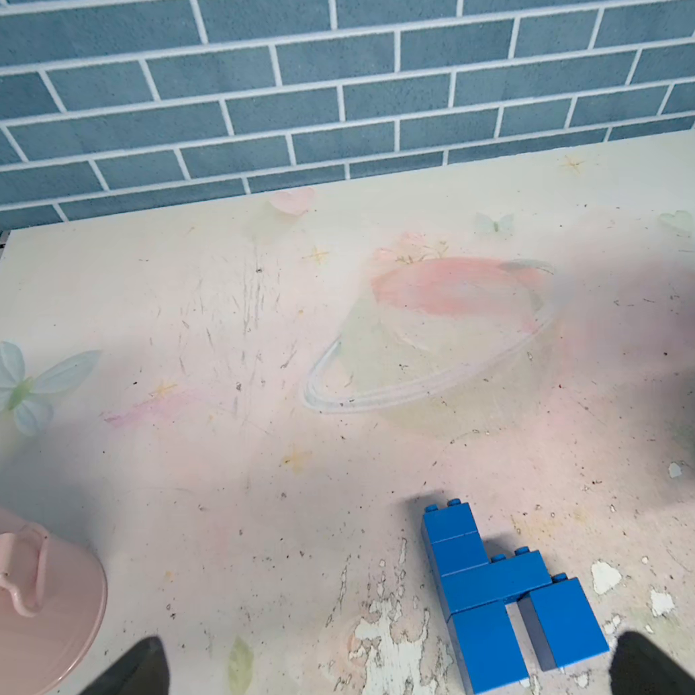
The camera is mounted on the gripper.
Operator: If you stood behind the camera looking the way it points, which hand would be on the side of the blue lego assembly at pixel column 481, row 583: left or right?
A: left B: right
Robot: B
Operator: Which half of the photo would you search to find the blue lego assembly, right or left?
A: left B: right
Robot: B
